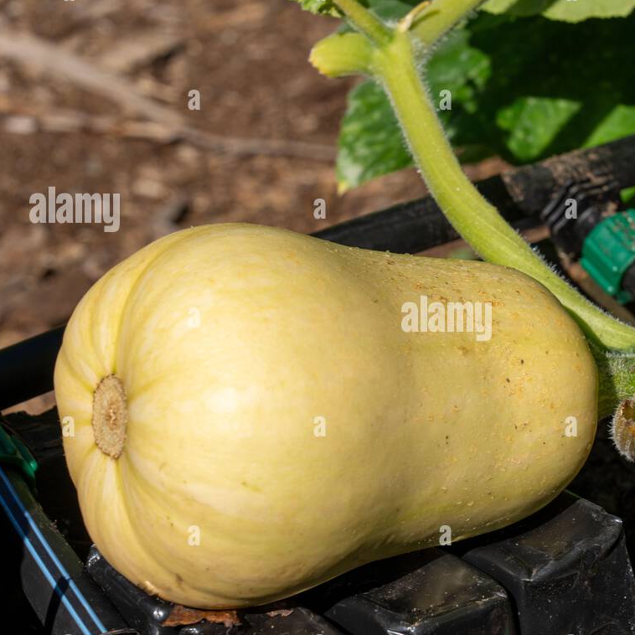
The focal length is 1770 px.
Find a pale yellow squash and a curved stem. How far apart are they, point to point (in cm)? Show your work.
Pale yellow squash: pixel (307, 412), depth ≈ 63.0 cm
Curved stem: pixel (472, 203), depth ≈ 79.9 cm
Offset across the image ≈ 10.8 cm
Depth offset = 79.9 - 63.0 = 16.9 cm
Straight-line distance = sqrt(offset across the image^2 + depth offset^2) = sqrt(10.8^2 + 16.9^2) = 20.1 cm
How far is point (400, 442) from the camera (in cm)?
64.8
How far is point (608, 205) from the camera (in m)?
0.905
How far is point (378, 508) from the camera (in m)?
0.648
